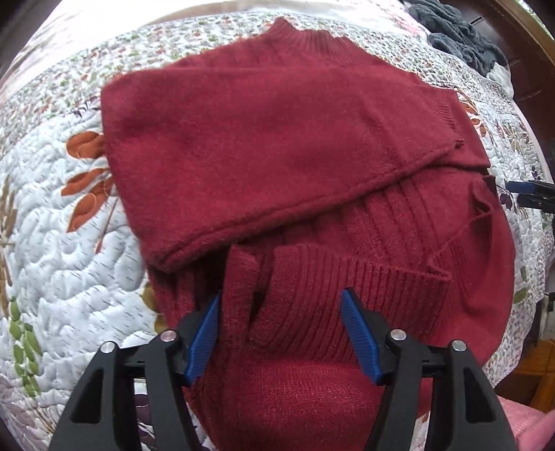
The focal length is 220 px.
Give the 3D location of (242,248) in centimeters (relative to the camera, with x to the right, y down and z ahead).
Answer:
(-1.9, 1.3, 11.9)

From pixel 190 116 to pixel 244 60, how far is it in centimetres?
9.4

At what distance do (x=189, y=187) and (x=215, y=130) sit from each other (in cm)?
5.0

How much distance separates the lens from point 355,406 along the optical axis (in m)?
0.087

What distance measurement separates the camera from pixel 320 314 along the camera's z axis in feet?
0.382

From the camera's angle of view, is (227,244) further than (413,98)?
No

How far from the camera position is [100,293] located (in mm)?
100

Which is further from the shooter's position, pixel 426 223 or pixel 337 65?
pixel 337 65

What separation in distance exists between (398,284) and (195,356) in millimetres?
121

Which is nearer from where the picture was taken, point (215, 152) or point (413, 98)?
point (215, 152)

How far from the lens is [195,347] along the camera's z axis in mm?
68

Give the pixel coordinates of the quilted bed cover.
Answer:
(57, 240)

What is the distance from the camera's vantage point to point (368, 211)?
15.5 centimetres

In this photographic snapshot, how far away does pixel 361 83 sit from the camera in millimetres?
195

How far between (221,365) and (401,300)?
0.115 metres

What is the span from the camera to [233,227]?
116 mm

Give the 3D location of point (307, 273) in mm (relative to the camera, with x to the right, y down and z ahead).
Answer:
(16, 27, 120)

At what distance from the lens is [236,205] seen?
0.412ft
